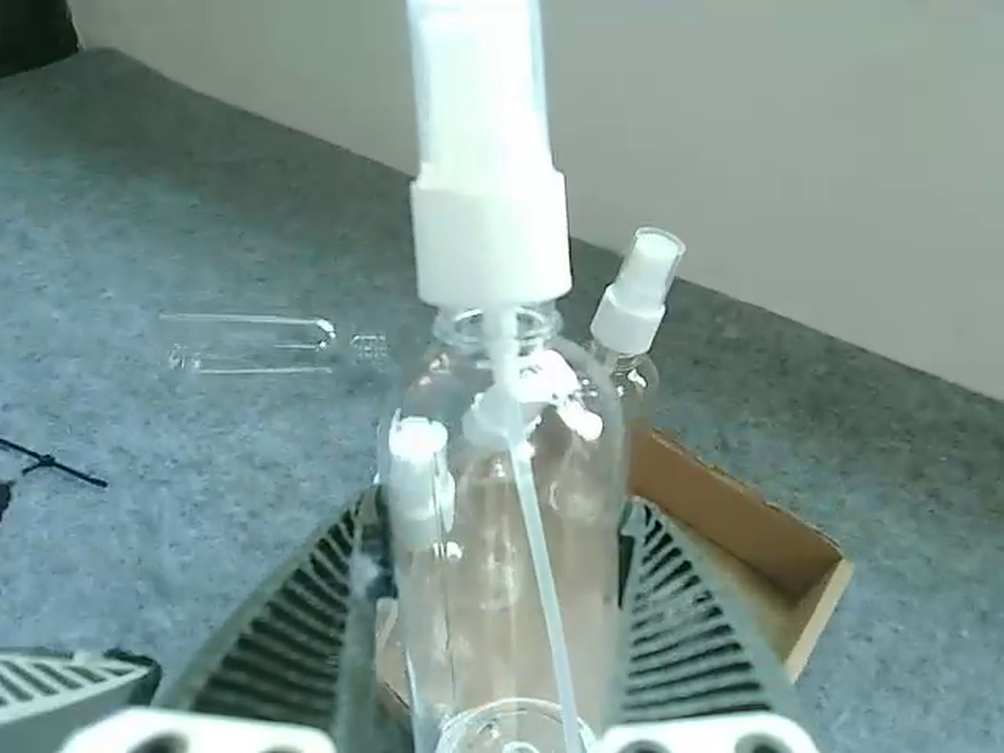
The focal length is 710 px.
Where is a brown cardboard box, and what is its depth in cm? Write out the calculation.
Position in the image: (789, 573)
Edge pixels: (667, 438), (824, 624)
Apparent size = sqrt((824 - 667)^2 + (624 - 438)^2) = 243 px
True size ≈ 9.6 cm
Distance = focal length * true size / apparent size = 710 * 9.6 / 243 = 28.0 cm
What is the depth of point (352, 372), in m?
0.380
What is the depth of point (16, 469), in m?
0.321
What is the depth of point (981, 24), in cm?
31.5
